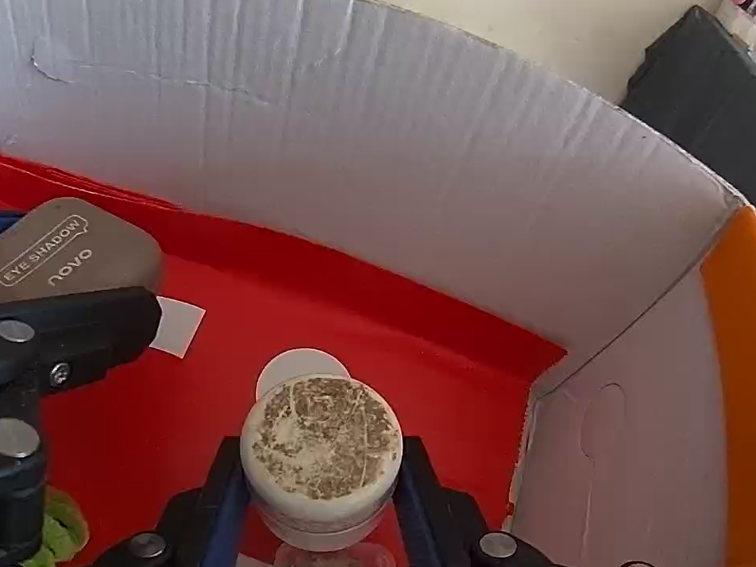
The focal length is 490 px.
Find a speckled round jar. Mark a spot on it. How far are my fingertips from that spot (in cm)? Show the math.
Where the fingertips would meet: at (321, 461), depth ≈ 12.9 cm
Speckled round jar: at (319, 437), depth ≈ 9.6 cm
Forward = object depth − fingertip depth = 9.6 − 12.9 = -3.3 cm
Right of the fingertips ≈ -0.1 cm
Down from the fingertips ≈ -1.4 cm
Straight-line distance = √(forward² + right² + down²) = √((-3.3)² + (-0.1)² + (-1.4)²) = 3.6 cm
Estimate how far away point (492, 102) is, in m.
0.09
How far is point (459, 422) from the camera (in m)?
0.14
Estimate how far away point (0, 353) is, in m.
0.06
